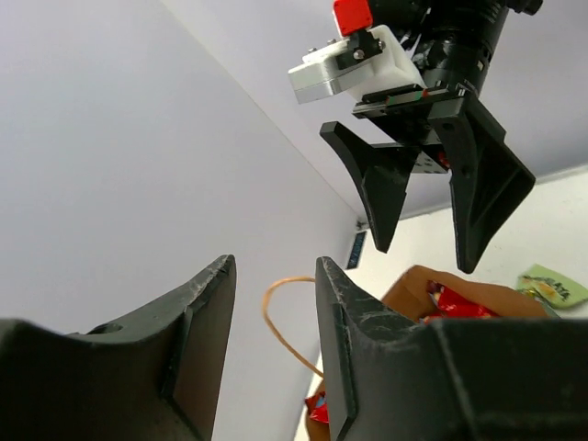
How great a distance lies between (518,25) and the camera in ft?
1.680

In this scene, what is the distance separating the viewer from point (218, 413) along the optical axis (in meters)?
0.563

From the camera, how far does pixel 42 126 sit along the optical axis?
486 millimetres

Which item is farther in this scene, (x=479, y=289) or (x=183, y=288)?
(x=479, y=289)

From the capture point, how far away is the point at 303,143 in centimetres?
81.3

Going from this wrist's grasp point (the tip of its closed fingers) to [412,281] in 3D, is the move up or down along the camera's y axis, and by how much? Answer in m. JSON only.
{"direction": "down", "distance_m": 0.039}

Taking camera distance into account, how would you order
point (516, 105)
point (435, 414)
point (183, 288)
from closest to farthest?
point (435, 414)
point (183, 288)
point (516, 105)

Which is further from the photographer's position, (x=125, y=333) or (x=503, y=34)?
(x=503, y=34)

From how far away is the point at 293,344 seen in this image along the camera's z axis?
700 millimetres

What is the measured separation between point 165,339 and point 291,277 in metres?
0.651

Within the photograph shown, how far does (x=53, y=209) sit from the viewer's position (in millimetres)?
472

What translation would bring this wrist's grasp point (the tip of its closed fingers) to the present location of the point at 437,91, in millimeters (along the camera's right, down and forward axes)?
(96, -97, 66)

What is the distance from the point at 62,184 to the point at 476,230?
1.641 ft

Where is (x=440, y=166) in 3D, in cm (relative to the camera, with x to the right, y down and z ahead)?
(12.6, -4.7, 29.5)

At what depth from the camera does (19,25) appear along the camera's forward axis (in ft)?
1.634

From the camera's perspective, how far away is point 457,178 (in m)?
0.231

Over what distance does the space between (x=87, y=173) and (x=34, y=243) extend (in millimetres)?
121

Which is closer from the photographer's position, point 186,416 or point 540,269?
point 186,416

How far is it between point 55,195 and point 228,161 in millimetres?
300

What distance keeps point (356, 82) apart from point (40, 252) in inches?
17.32

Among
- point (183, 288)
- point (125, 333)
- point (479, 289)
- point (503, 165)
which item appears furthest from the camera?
point (479, 289)

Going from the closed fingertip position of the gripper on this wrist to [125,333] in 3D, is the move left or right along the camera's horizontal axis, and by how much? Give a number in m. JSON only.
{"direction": "left", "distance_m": 0.026}

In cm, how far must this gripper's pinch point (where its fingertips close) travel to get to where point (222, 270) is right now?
3.0

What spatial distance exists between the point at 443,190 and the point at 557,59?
1.003 ft

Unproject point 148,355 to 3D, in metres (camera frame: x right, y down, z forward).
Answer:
(-0.024, 0.022, 0.061)

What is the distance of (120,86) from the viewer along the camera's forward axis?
0.575 metres

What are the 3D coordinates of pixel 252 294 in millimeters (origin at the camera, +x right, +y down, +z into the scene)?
(-63, 128, 656)
